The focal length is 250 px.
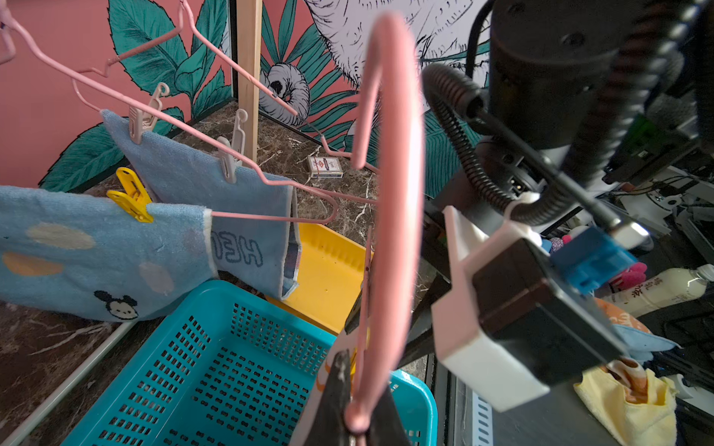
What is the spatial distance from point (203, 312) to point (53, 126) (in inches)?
16.29

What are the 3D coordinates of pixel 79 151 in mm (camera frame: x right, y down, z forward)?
(-524, -127, 463)

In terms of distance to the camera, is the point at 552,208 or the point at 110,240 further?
the point at 110,240

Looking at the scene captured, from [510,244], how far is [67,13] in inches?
25.75

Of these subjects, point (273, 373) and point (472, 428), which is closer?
point (273, 373)

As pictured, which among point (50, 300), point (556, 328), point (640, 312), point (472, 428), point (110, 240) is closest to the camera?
point (556, 328)

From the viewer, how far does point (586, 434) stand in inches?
19.06

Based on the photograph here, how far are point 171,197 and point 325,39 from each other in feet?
1.786

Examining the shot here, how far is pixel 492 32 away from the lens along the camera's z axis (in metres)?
0.104

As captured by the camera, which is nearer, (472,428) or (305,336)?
(305,336)

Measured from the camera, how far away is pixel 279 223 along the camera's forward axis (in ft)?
1.008

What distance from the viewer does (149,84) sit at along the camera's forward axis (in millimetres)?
534

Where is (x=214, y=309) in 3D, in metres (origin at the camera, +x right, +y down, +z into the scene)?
(-0.197, 0.112, 0.349)

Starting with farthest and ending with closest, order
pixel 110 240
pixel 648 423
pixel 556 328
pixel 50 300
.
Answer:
pixel 648 423, pixel 50 300, pixel 110 240, pixel 556 328

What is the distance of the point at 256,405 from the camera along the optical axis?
0.356 meters

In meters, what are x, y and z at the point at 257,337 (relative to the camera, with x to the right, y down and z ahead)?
(-0.146, 0.156, 0.371)

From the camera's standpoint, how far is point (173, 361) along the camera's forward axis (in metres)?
0.313

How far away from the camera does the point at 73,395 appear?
0.310 m

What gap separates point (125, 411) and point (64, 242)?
0.562 feet

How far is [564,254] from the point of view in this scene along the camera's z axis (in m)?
0.085

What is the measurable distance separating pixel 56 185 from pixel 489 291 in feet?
2.307

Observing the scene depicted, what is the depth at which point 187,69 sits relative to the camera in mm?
606

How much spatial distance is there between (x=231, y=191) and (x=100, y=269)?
6.60 inches
